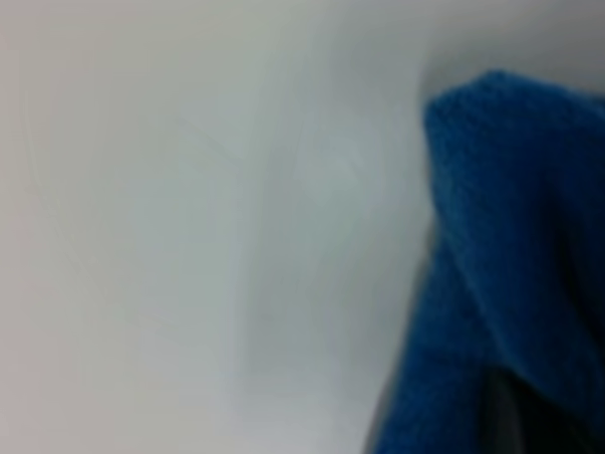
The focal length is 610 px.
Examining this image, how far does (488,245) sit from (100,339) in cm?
9.8

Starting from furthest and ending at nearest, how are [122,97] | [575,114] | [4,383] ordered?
1. [4,383]
2. [122,97]
3. [575,114]

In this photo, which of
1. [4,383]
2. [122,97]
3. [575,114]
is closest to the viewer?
[575,114]

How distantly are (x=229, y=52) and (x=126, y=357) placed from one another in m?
0.080

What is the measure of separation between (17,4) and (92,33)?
18 mm

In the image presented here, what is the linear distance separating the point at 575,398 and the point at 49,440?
13.1cm

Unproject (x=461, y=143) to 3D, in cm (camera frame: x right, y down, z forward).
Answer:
(3.3, -1.7, 12.6)

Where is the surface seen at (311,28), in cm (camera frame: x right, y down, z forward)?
(0.2, -4.3, 13.2)

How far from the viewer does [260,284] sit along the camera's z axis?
0.149 m

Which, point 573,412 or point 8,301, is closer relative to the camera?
point 573,412

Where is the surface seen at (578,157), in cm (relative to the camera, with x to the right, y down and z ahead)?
(5.4, -1.4, 12.0)

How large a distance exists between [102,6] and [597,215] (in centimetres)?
11.1

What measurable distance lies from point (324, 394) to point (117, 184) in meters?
0.073

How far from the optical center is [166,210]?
0.479ft

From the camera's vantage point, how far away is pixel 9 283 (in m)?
0.154

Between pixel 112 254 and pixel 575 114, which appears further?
pixel 112 254

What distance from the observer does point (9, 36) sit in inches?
5.41

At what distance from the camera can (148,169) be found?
0.144 meters

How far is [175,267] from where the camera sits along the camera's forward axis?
150 mm

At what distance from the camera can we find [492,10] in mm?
128

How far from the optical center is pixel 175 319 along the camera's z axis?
0.502ft

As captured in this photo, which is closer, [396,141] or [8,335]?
[396,141]

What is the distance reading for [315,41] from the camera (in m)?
0.133
